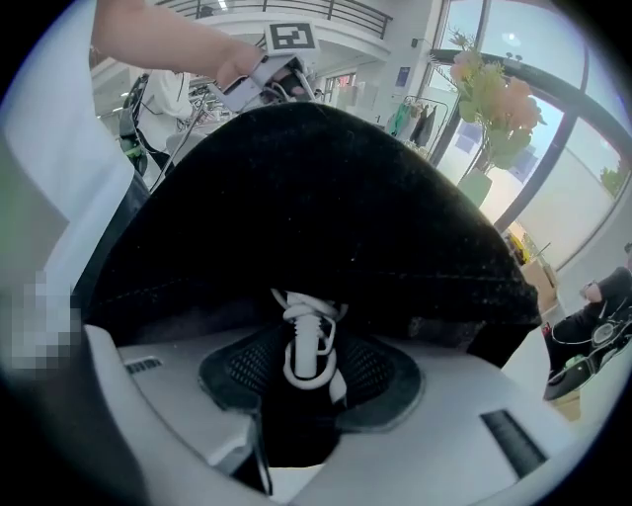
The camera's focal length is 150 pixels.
I'm checking: the point at (417, 143) further than 5 m from the camera?
A: No
B: Yes
=> A
Is the point at (411, 146) out past 4.7 m from the camera?
A: Yes
B: No
=> B
Along the viewing direction, how far away is the point at (410, 144)?
A: 3.94 m
B: 2.27 m
C: 1.31 m
=> B
does the point at (373, 118) exceed 6.6 m in distance from the camera
A: No
B: Yes
=> A
